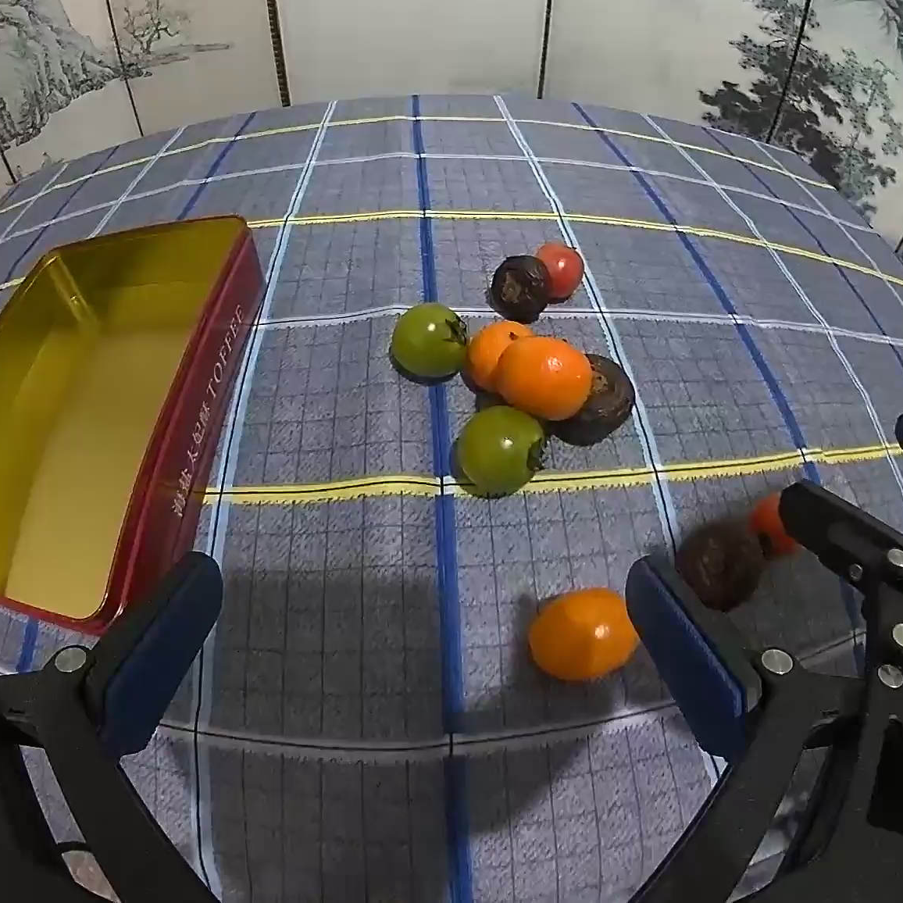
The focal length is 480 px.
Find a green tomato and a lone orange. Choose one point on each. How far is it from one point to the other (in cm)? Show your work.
Green tomato: pixel (429, 341), depth ≈ 22.1 cm
Lone orange: pixel (585, 634), depth ≈ 14.3 cm
Gap in the image plane ≈ 12.0 cm
Depth gap = 22.1 − 14.3 = 7.8 cm
Straight-line distance = √(gap in the image plane² + depth gap²) = √(12.0² + 7.8²) = 14.3 cm
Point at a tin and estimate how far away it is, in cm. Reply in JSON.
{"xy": [54, 427], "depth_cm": 22.7}
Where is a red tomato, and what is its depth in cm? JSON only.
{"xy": [562, 269], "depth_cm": 26.0}
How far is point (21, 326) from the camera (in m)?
0.241
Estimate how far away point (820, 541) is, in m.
0.097
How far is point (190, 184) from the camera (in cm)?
38.8
